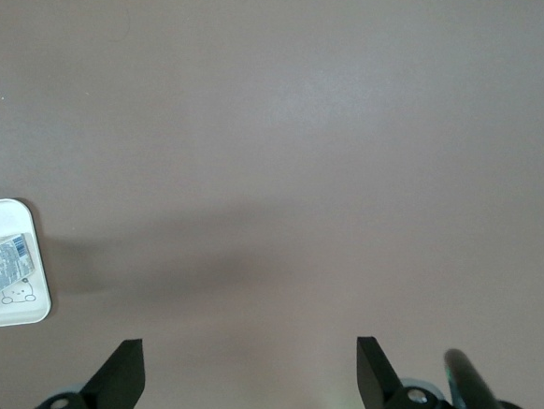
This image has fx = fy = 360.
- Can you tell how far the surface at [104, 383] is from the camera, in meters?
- 0.115 m.
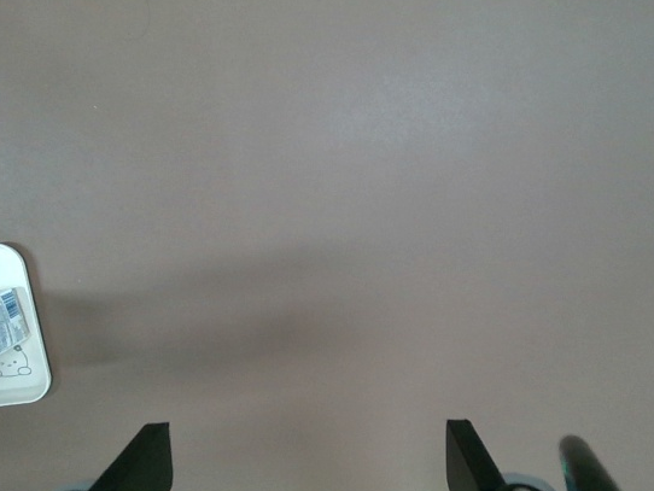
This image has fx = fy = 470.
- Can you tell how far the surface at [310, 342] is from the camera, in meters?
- 0.624 m.
